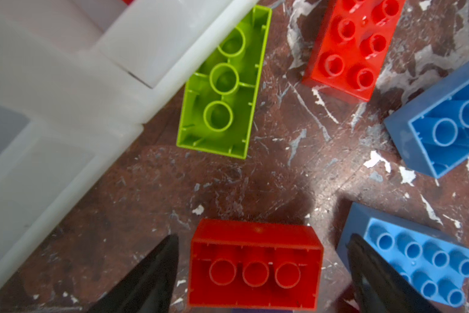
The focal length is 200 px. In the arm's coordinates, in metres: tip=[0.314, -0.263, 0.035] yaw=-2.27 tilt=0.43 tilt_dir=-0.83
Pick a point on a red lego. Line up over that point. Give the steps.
Red lego: at (255, 264)
Where the gripper would land: (260, 240)
Gap right in the picture ≈ -0.003 m
Gap up in the picture ≈ -0.013 m
Picture right, in the arm's axes = (cos(yaw), sin(yaw)) = (cos(-2.27), sin(-2.27)) = (-0.644, -0.765)
Picture up, in the arm's axes = (-sin(yaw), cos(yaw)) = (0.765, -0.644)
Move = gap right × picture right + gap up × picture up = -0.003 × (-0.644, -0.765) + (-0.013) × (0.765, -0.644) = (-0.008, 0.011) m
Target = tip + move = (0.314, -0.263) + (-0.008, 0.011) = (0.306, -0.252) m
Length of the move = √((-0.008)² + 0.011²) = 0.014 m
Lined up before moving (within 0.02 m)? 0.014 < 0.02, so yes
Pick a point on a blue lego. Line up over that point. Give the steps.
Blue lego: at (462, 113)
Where the gripper would land: (260, 240)
Gap right in the picture ≈ 0.105 m
Gap up in the picture ≈ 0.058 m
Picture right, in the arm's axes = (cos(yaw), sin(yaw)) = (cos(-2.27), sin(-2.27)) = (-0.644, -0.765)
Picture up, in the arm's axes = (-sin(yaw), cos(yaw)) = (0.765, -0.644)
Move = gap right × picture right + gap up × picture up = 0.105 × (-0.644, -0.765) + 0.058 × (0.765, -0.644) = (-0.023, -0.118) m
Target = tip + move = (0.314, -0.263) + (-0.023, -0.118) = (0.291, -0.381) m
Length of the move = √((-0.023)² + (-0.118)²) = 0.120 m
Lined up before moving (within 0.02 m)? 0.120 ≥ 0.02, so no
